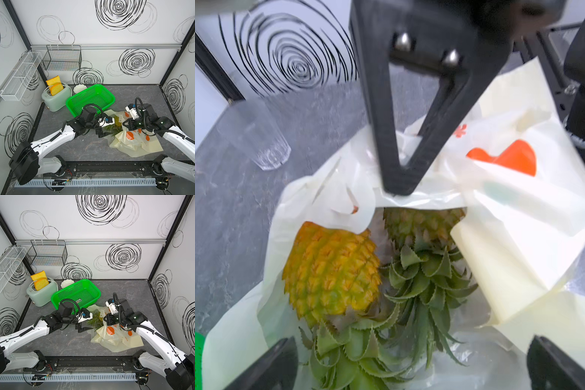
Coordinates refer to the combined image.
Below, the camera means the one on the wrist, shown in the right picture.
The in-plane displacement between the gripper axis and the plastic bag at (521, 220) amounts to 60 millimetres to the right and 19 millimetres up.
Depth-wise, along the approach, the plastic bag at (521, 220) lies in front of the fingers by 57 millimetres.
